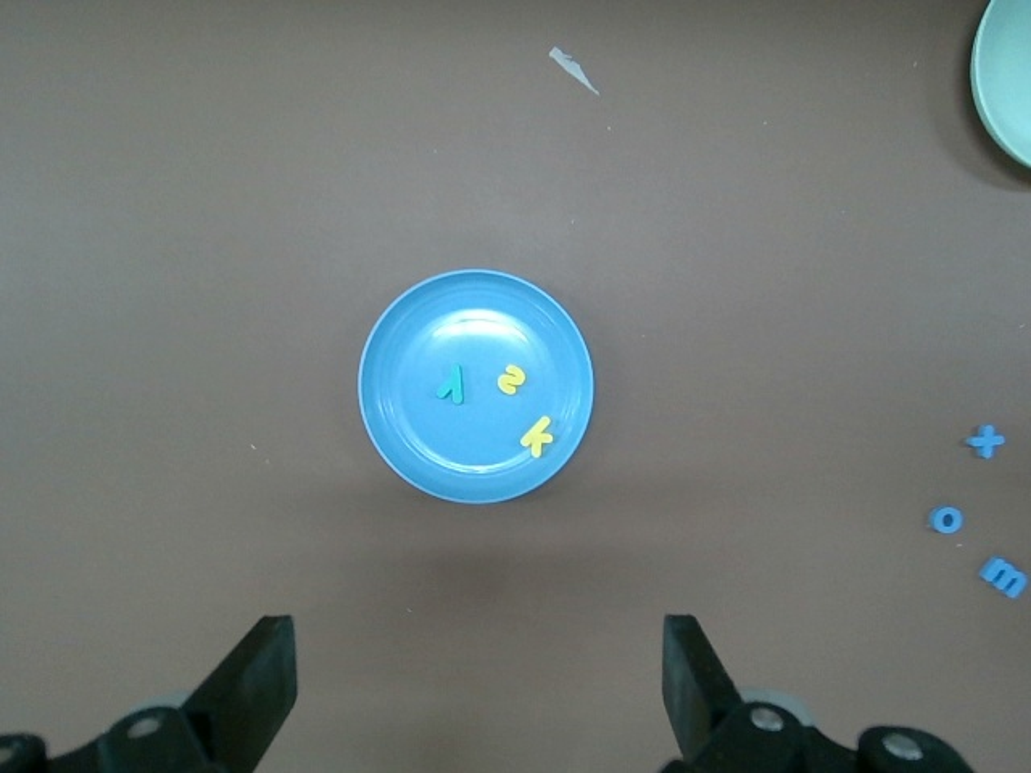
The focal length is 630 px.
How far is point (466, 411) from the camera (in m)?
0.547
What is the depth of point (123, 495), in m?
0.556
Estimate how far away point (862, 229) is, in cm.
54.6
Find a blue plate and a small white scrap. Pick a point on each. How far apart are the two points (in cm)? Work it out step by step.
Blue plate: at (405, 435), depth ≈ 54.3 cm
Small white scrap: at (572, 68), depth ≈ 53.3 cm
Difference in the image plane ≈ 34.7 cm
Depth difference = 54.3 − 53.3 = 1.0 cm
Straight-line distance = √(difference in the image plane² + depth difference²) = √(34.7² + 1.0²) = 34.7 cm
